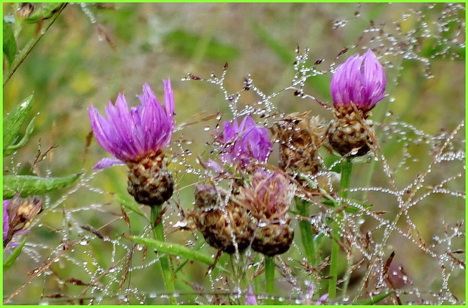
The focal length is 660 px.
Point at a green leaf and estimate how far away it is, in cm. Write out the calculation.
Location: (177, 250)
Edge pixels: (129, 237), (228, 272)
Apparent size = √((228 - 129)² + (272 - 237)²) = 105 px
Actual size ≈ 2.6 cm
Distance = focal length · actual size / apparent size = 660 · 2.6 / 105 = 16.3 cm
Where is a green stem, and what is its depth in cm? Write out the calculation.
Location: (335, 226)
Edge pixels: (330, 298), (348, 159)
Apparent size = √((348 - 330)² + (298 - 159)²) = 140 px
Actual size ≈ 3.8 cm
Distance = focal length · actual size / apparent size = 660 · 3.8 / 140 = 17.9 cm
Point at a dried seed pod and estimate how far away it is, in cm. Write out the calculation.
Location: (299, 143)
Edge pixels: (299, 182), (300, 113)
Apparent size = √((300 - 299)² + (182 - 113)²) = 69 px
Actual size ≈ 1.9 cm
Distance = focal length · actual size / apparent size = 660 · 1.9 / 69 = 18.2 cm
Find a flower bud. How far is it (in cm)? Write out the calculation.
Location: (358, 94)
Edge pixels: (344, 154), (367, 50)
Apparent size = √((367 - 344)² + (154 - 50)²) = 107 px
Actual size ≈ 3.0 cm
Distance = focal length · actual size / apparent size = 660 · 3.0 / 107 = 18.5 cm
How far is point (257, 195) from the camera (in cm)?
16.6
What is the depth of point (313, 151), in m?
0.184
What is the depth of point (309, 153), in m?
0.183
